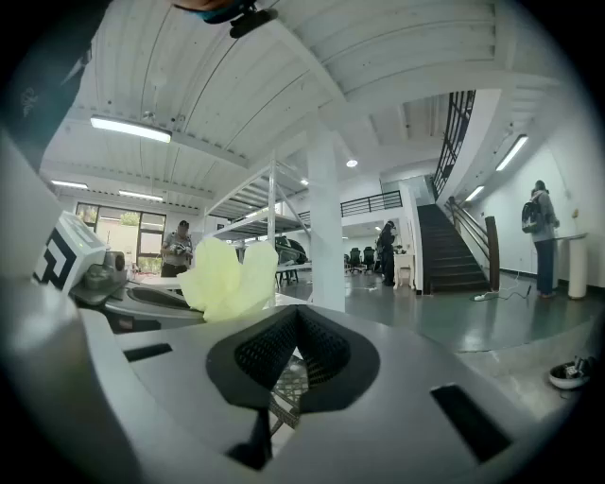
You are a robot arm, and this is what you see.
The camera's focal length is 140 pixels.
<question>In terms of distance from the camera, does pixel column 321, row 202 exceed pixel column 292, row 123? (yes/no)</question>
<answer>no</answer>
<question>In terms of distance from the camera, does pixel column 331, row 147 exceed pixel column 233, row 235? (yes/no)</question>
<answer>no</answer>
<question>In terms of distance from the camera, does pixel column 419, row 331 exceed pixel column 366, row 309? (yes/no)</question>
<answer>no</answer>
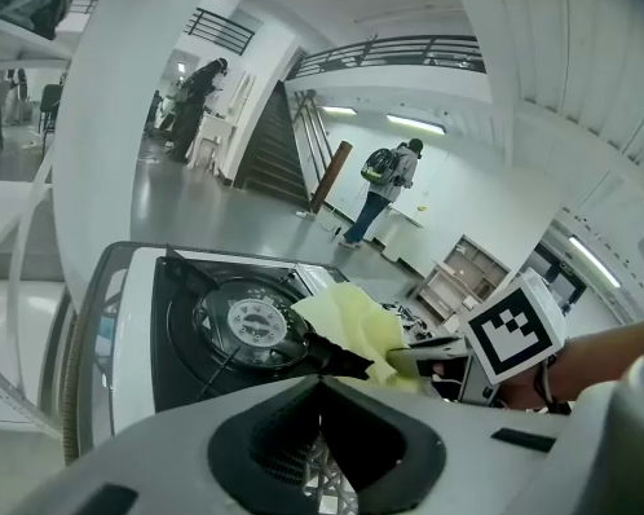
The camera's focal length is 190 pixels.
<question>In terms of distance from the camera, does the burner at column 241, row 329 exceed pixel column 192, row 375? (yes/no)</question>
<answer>yes</answer>
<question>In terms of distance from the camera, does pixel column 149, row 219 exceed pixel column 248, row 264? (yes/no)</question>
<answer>yes</answer>
